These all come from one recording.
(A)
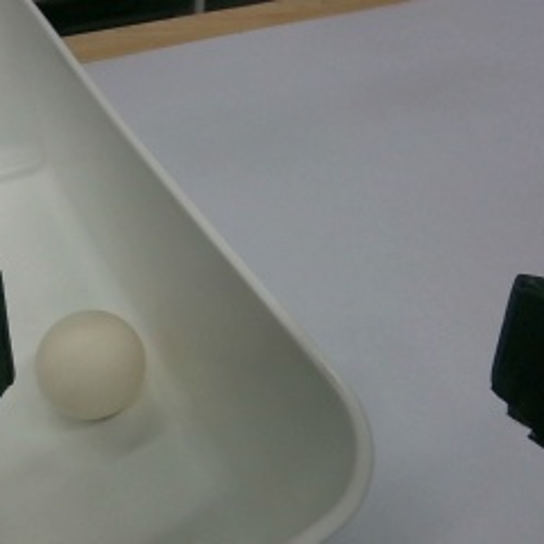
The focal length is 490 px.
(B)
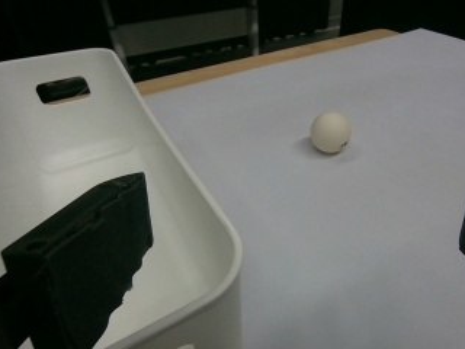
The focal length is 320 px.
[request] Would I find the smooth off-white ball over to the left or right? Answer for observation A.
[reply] Left
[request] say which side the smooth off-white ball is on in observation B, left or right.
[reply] Right
